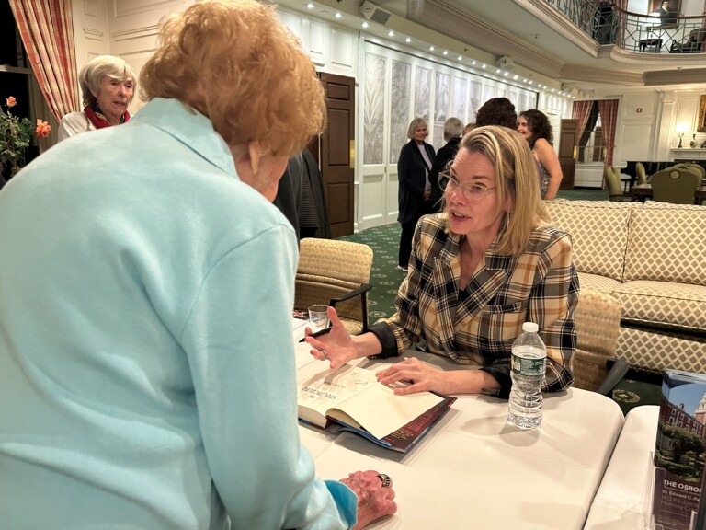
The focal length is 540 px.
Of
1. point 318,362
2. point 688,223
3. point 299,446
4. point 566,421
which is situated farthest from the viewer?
point 688,223

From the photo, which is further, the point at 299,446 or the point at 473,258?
the point at 473,258

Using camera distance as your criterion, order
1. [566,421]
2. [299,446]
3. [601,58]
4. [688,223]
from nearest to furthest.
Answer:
1. [299,446]
2. [566,421]
3. [688,223]
4. [601,58]

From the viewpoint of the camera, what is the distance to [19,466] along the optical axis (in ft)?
1.88

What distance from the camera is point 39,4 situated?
5211mm

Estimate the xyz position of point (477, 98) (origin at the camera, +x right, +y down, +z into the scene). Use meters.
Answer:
(2.64, -3.52, 11.47)

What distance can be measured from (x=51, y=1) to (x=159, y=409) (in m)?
6.10

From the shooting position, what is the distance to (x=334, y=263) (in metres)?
2.87

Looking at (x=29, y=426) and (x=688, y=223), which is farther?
(x=688, y=223)

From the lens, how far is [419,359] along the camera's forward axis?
166cm

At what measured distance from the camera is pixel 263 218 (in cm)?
60

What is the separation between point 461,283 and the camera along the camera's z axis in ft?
5.44

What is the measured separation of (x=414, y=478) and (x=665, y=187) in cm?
839

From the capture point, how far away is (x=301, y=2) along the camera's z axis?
6438 mm

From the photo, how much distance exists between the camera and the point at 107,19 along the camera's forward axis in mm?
5891

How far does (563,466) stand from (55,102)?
19.4ft

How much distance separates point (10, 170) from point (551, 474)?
4407 mm

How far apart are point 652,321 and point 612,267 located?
62cm

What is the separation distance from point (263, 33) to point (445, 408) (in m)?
0.92

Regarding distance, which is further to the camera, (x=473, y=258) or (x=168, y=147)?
(x=473, y=258)

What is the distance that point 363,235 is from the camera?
8.26 m

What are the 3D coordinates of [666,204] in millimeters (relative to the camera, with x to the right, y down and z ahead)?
(2235, -429, 3850)

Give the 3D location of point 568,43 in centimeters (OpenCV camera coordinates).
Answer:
(469, -481, 1176)
